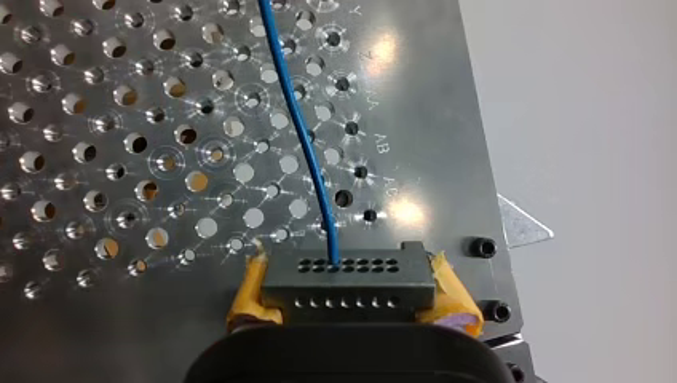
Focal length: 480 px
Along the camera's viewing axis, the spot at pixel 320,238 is 21.0 cm out.
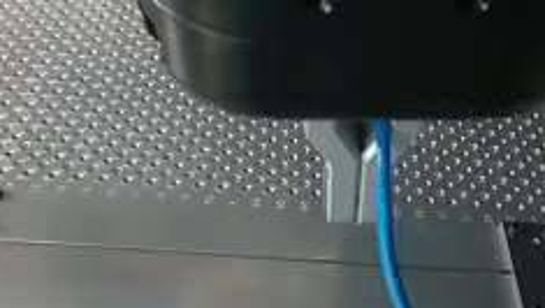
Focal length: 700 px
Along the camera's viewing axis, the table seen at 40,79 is 67.2 cm out.
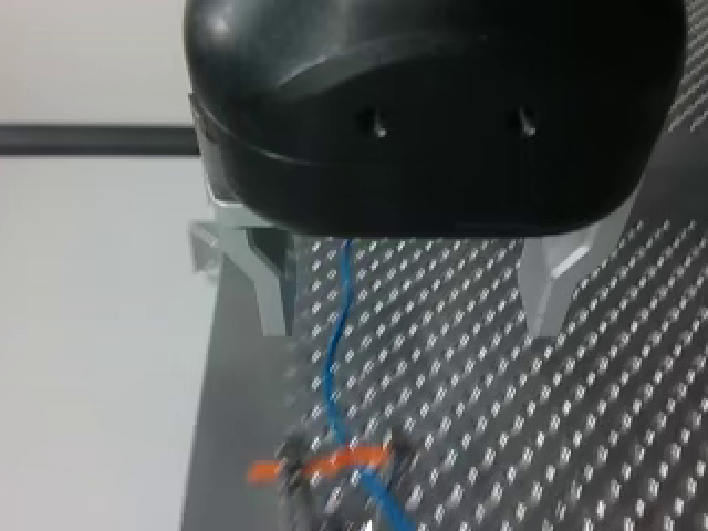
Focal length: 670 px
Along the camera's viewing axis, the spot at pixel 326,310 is 42.4 cm out.
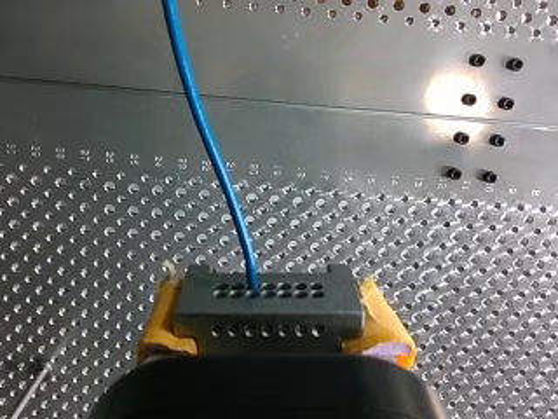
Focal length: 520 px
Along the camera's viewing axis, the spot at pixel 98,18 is 40.1 cm out.
